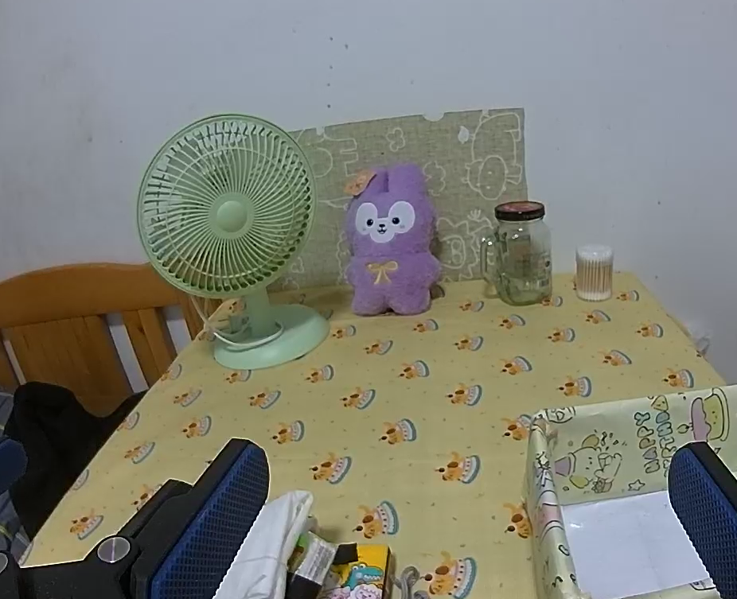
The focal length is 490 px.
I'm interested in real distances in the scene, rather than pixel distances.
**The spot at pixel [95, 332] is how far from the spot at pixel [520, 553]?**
Somewhere around 37 inches.

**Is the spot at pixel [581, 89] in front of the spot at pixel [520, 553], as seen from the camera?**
No.

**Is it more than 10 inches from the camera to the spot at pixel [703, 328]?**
Yes.

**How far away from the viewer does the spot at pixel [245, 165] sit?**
21 inches, roughly.

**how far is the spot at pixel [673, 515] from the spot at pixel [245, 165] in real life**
I get 21 inches.

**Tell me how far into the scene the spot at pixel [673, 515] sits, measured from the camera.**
The spot at pixel [673, 515] sits about 11 inches away.

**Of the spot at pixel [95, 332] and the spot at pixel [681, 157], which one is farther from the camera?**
the spot at pixel [95, 332]

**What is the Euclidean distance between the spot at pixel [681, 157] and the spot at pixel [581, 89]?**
They're about 8 inches apart.

